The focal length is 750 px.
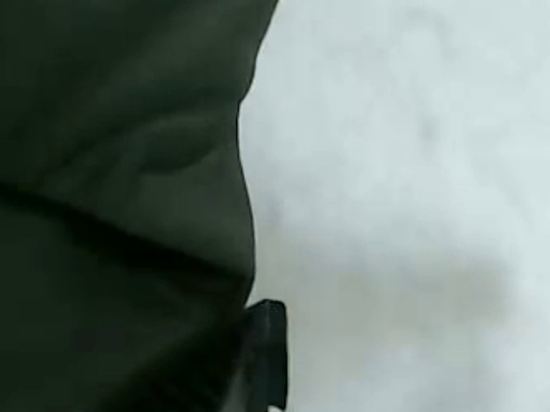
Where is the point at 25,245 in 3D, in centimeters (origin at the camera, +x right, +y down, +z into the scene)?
(-4.5, 0.7, 13.9)

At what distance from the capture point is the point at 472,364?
0.136 m

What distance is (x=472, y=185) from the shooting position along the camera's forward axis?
0.453ft

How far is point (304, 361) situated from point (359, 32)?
0.063 m

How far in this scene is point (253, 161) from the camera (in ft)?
0.465

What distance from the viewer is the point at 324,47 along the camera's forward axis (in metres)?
0.142

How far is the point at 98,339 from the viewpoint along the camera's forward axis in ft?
0.452

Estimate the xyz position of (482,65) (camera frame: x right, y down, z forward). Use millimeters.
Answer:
(39, -26, 139)

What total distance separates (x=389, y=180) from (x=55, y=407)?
74 millimetres

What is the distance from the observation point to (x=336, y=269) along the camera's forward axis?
5.48 inches

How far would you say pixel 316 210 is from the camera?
140mm

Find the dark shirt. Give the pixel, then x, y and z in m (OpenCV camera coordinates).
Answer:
(12, 155), at (-0.047, -0.009, 0.139)

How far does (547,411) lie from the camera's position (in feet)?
0.441

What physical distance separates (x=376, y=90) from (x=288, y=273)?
0.038m
